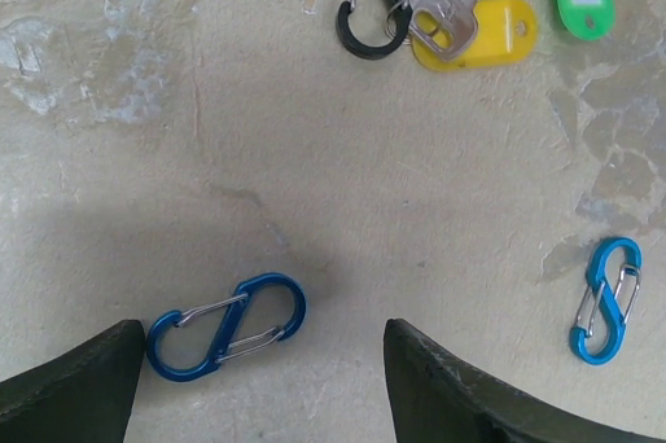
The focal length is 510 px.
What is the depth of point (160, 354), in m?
0.156
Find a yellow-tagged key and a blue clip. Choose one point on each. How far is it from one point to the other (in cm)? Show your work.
Yellow-tagged key: at (507, 35), depth ≈ 17.1 cm
Blue clip: at (222, 351), depth ≈ 16.1 cm
Difference in the image plane ≈ 14.3 cm
Depth difference = 17.1 − 16.1 = 1.0 cm
Straight-line distance = √(difference in the image plane² + depth difference²) = √(14.3² + 1.0²) = 14.3 cm
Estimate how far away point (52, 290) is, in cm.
14.5
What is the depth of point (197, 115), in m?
0.149
